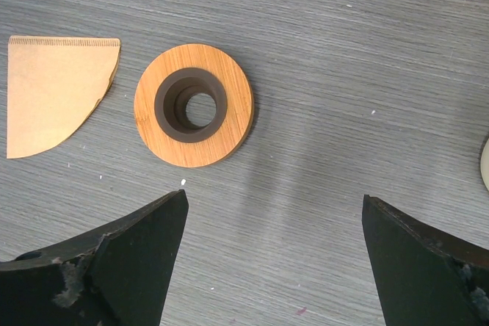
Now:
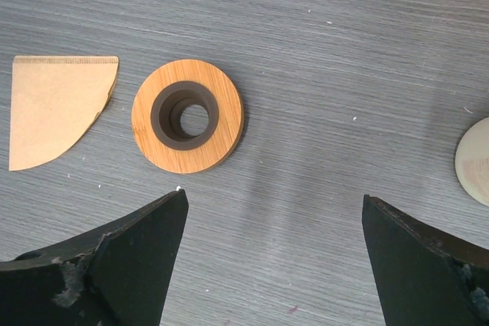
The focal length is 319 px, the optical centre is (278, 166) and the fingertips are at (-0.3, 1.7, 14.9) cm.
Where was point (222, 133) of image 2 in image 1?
[230, 125]
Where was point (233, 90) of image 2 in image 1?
[243, 79]
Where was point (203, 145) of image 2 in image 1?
[209, 138]
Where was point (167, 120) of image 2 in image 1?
[171, 109]
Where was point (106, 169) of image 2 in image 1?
[108, 159]
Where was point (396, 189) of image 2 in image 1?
[415, 189]
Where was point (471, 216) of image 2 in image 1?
out of view
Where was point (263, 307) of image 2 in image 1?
[270, 307]
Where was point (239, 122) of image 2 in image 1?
[249, 113]
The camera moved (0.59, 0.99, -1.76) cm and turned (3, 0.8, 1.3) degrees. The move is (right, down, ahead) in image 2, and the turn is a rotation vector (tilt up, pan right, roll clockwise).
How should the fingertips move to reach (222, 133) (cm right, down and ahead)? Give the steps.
Match in image 1: (230, 125)
Lens distortion: small
Corrected for the turn = (230, 125) rotated by (-3, -0.8, -1.3) degrees = (225, 143)
Shift in y = 143 - 133 = 10 px
Pixels from centre = 143 - 166 = -23 px
Depth = (focal length * move down - pixels from centre * move ahead) / shift = (319 * 0.99 - (-23) * (-1.76)) / 10 = (315.81 - 40.48) / 10 = 275.33 / 10 = 27.5 cm
Right of the camera = (x - centre x) * depth / focal length = (222 - 278) * 27.5 / 319 = -4.8 cm
Down from the camera = (y - centre y) * depth / focal length = (133 - 166) * 27.5 / 319 = -2.8 cm
From the fingertips = (right, down, depth) - fingertips = (-4.8, -2.8, 27.5) - (-0.3, 1.7, 14.9) = (-4.5, -4.5, 12.6) cm
Is that point where the fingertips would close? no
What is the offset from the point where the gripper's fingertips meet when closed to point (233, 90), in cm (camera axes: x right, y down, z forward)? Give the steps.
Match in image 1: (243, 79)
Lens distortion: small
Corrected for the turn = (243, 79) rotated by (-3, -0.8, -1.3) degrees = (237, 97)
Shift in y = 97 - 90 = 7 px, too small to triangulate
Estimated depth ~ 27.0 cm
Right of the camera = (x - centre x) * depth / focal length = (233 - 278) * 27.0 / 319 = -3.8 cm
Down from the camera = (y - centre y) * depth / focal length = (90 - 166) * 27.0 / 319 = -6.4 cm
From the fingertips = (right, down, depth) - fingertips = (-3.8, -6.4, 27.0) - (-0.3, 1.7, 14.9) = (-3.5, -8.1, 12.1) cm
Is that point where the fingertips would close? no
